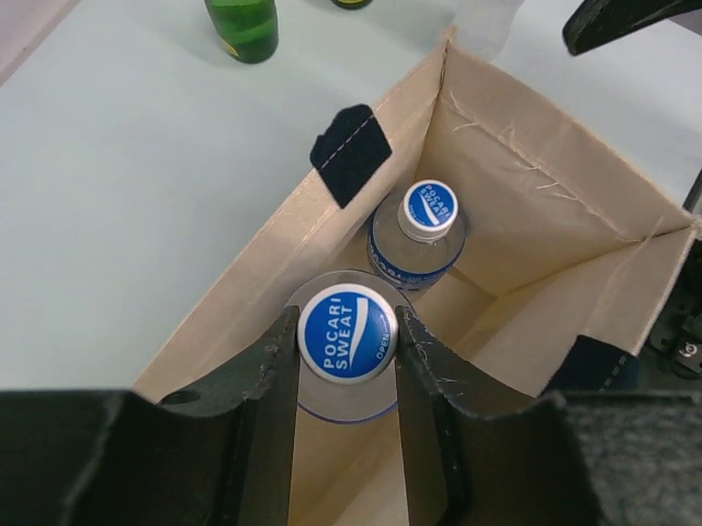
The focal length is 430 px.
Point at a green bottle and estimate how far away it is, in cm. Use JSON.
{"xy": [245, 22], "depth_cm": 42.3}
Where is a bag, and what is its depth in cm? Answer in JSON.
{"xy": [576, 251], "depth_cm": 23.0}
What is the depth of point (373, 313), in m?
0.128
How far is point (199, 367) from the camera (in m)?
0.186
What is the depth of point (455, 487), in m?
0.064
